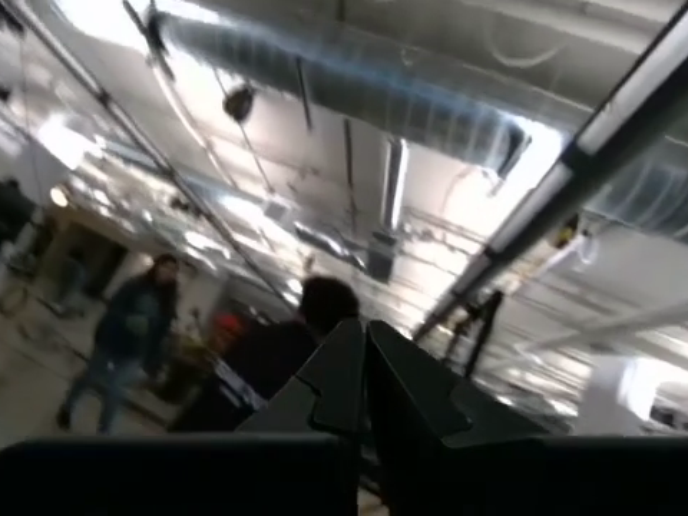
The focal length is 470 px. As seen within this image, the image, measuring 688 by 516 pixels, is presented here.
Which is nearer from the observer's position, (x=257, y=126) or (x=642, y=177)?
(x=642, y=177)

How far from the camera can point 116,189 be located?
16.508 feet

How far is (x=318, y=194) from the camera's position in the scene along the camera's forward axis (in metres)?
4.25

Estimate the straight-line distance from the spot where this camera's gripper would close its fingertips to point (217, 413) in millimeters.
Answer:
1417

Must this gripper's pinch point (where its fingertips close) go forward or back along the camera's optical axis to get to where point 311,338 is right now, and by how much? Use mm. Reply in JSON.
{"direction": "forward", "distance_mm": 1206}

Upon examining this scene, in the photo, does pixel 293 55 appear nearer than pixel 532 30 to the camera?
No

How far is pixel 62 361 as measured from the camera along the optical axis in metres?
4.06

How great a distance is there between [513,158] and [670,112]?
3.668ft

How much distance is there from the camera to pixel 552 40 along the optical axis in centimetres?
209.0

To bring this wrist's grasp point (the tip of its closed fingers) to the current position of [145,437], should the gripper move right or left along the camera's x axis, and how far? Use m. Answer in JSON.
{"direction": "left", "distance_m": 0.021}

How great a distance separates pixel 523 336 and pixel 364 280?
1718mm

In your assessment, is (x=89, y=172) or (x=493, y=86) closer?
(x=493, y=86)

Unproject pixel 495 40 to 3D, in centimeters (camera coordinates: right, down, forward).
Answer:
(71.4, -102.8, 221.8)

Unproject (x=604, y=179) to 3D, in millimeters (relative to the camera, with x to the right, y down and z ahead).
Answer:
(993, -298, 1798)

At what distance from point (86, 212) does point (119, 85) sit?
1466 mm

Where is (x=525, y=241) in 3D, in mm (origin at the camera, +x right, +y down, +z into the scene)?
(968, -88, 2514)

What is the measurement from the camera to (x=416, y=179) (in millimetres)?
3293

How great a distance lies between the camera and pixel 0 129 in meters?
4.41

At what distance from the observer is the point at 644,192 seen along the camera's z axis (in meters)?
2.27

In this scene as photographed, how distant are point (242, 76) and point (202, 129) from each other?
4.577ft

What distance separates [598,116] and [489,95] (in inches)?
29.52

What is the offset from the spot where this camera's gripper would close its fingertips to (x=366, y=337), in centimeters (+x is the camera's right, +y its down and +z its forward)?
(-0.2, -0.4, -1.5)

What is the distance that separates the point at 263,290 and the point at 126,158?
6.986ft

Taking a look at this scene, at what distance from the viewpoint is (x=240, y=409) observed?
1.36 metres

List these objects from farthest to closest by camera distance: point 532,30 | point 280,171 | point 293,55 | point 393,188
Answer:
point 280,171
point 393,188
point 293,55
point 532,30

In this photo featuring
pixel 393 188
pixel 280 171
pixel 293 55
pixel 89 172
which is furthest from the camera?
pixel 89 172

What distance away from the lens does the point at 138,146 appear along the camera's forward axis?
4544 millimetres
